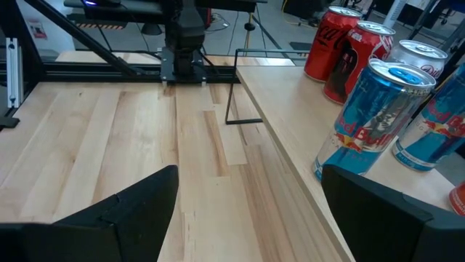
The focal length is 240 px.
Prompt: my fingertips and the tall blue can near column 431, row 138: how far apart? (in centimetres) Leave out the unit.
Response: 28

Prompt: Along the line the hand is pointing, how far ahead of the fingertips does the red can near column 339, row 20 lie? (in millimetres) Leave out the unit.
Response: 324

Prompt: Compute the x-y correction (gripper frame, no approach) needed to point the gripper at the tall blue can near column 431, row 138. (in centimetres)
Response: right: 23 and down: 5

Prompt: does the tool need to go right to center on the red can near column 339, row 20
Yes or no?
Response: yes

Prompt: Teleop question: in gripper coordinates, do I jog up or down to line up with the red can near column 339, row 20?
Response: up

